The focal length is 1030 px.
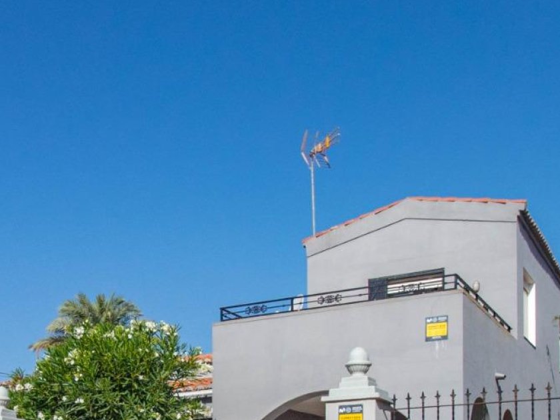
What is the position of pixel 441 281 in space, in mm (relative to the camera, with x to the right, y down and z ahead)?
(3054, 1375, 20053)

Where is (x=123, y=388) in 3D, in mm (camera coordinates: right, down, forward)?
(-2446, 2804, 15892)

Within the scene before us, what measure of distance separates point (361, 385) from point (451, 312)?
20.5ft

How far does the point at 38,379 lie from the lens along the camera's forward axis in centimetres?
1625

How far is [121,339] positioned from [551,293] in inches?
495

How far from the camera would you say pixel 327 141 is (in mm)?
23969

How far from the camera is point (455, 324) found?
631 inches

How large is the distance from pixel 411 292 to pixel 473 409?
7.13 ft

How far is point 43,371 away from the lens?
16.1 metres

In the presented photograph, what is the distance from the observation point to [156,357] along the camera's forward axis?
1642 cm

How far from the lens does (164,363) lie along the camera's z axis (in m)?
16.5

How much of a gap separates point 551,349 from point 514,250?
207 inches

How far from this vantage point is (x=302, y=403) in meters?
18.1

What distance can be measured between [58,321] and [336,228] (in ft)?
60.5

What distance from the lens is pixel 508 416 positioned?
759 inches

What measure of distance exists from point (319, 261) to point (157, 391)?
6.67 m

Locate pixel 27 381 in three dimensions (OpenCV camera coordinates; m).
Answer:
(-4.15, 2.81, 16.46)

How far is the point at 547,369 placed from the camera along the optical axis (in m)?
24.0
